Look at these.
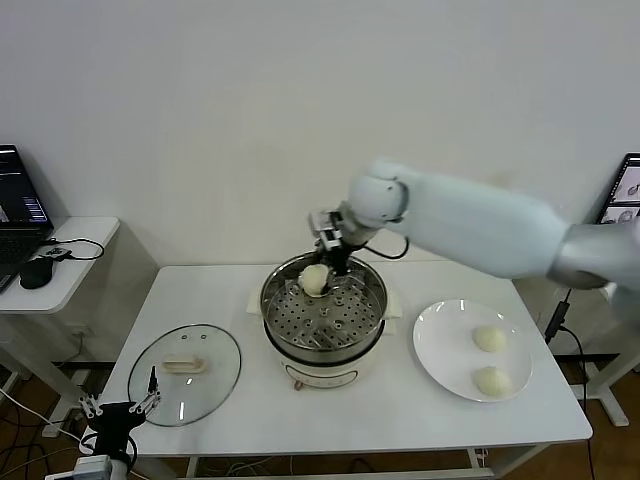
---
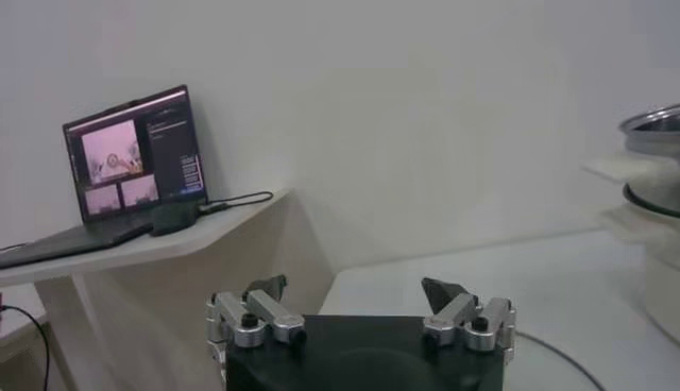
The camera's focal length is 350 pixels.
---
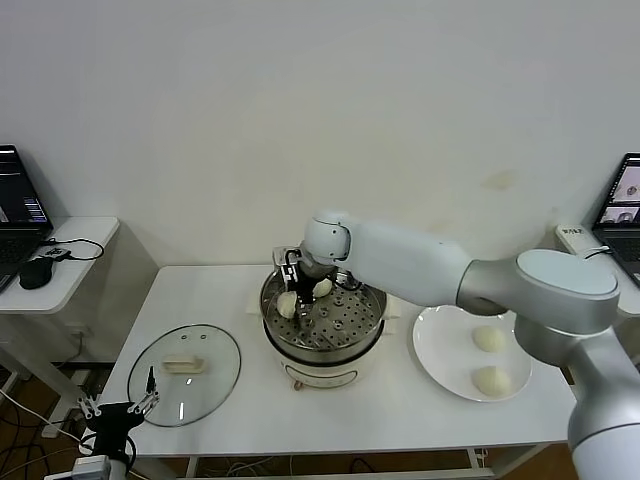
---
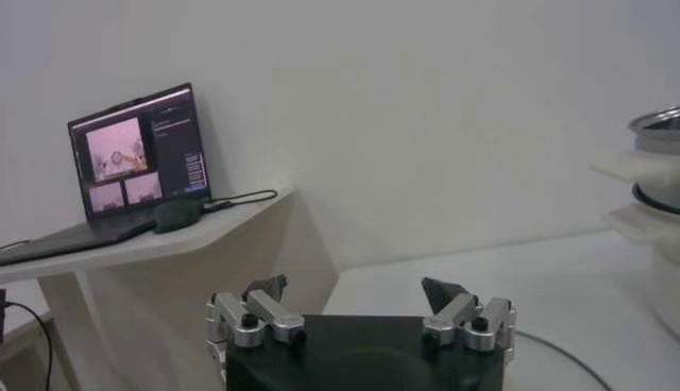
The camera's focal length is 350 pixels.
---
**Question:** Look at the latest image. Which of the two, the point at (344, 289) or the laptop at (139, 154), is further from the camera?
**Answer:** Probably the laptop at (139, 154).

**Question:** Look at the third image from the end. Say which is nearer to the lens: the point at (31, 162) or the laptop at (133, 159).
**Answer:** Going with the laptop at (133, 159).

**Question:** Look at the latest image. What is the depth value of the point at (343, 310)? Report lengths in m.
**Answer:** Approximately 0.587m.

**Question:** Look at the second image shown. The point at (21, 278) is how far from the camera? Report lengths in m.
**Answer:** That's 0.511m.

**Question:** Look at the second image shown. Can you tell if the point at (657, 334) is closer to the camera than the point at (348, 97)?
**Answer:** yep

